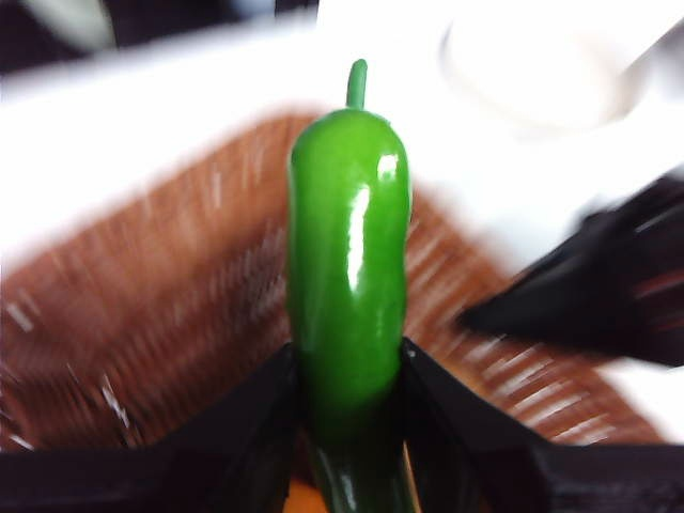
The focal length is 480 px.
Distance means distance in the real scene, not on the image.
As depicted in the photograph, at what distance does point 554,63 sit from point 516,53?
0.044m

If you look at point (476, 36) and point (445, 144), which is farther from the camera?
point (476, 36)

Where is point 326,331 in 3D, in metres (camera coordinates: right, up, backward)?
(-0.005, -0.017, -0.109)

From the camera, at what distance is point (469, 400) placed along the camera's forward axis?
0.095 metres

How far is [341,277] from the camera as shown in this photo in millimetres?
106

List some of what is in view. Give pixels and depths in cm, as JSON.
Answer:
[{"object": "cucumber", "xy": [348, 289], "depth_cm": 10.7}]

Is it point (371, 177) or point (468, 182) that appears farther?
point (468, 182)

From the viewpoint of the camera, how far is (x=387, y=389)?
114 mm

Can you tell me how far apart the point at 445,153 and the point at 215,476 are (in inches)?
16.48

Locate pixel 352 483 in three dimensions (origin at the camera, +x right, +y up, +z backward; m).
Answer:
(0.000, -0.054, -0.116)

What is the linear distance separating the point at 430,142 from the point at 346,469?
1.273 feet

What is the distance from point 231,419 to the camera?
8.8 cm

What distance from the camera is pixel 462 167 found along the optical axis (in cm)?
44.7

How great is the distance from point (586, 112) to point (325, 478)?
52.0 cm

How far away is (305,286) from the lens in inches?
4.34

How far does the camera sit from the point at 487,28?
1.805ft

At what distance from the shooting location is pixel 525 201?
1.426 ft

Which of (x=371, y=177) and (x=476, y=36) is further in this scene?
(x=476, y=36)
